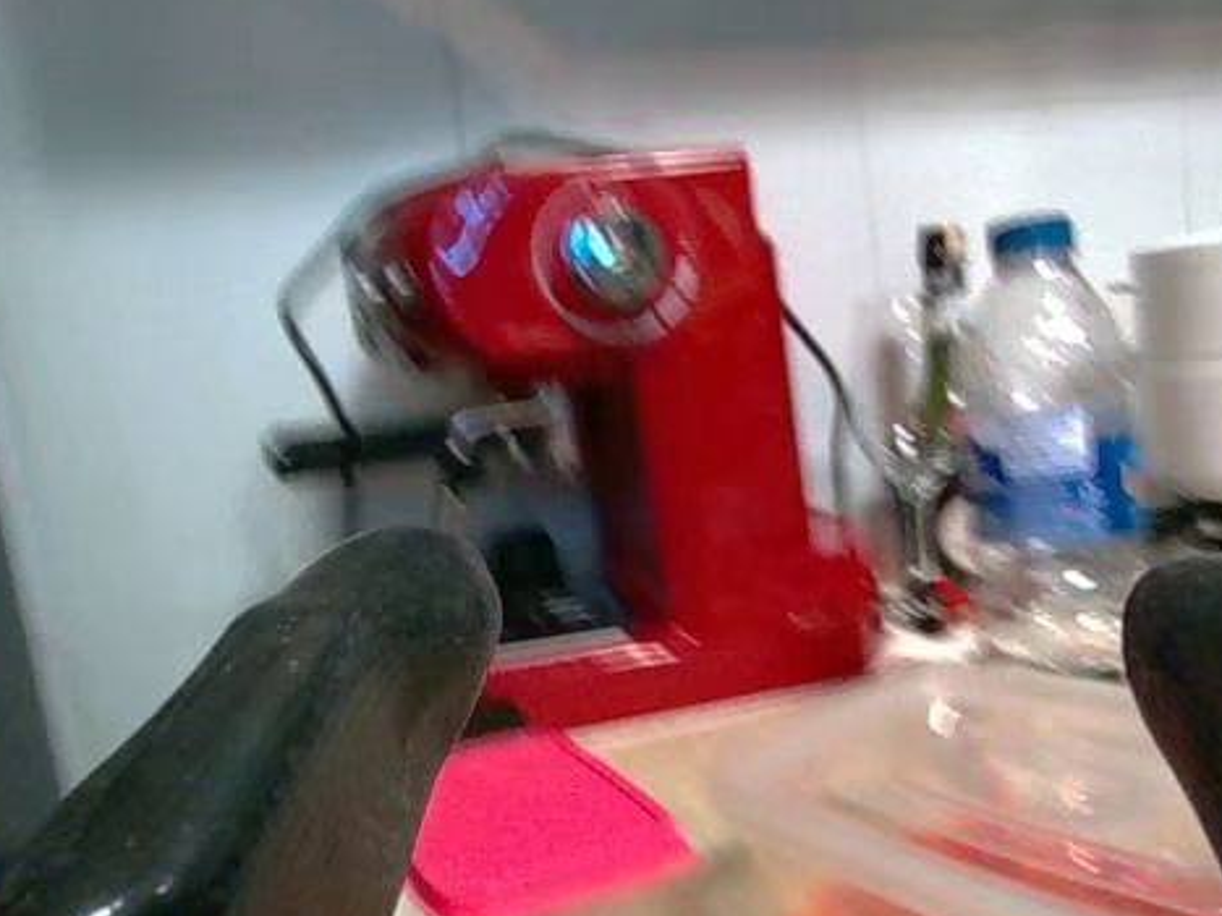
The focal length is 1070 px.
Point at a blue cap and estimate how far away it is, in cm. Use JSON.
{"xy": [1045, 231], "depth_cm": 38.3}
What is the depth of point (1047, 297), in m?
0.38
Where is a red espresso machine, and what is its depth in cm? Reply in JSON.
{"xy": [597, 278], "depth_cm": 50.6}
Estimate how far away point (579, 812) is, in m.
0.27
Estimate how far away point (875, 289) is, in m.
0.79
